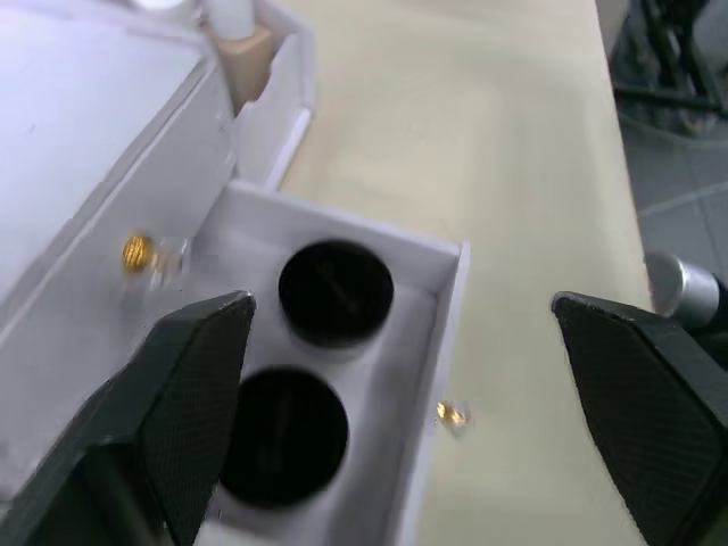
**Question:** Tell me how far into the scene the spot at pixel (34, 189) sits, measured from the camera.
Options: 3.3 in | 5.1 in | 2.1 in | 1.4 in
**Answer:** 5.1 in

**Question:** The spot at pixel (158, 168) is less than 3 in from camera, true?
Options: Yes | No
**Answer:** No

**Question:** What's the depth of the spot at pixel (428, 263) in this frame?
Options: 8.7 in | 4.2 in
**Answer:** 8.7 in

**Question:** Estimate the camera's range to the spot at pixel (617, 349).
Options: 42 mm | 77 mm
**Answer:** 77 mm

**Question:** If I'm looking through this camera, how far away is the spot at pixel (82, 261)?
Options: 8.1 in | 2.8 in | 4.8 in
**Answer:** 4.8 in

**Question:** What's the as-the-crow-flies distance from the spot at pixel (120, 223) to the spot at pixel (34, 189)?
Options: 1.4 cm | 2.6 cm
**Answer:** 2.6 cm

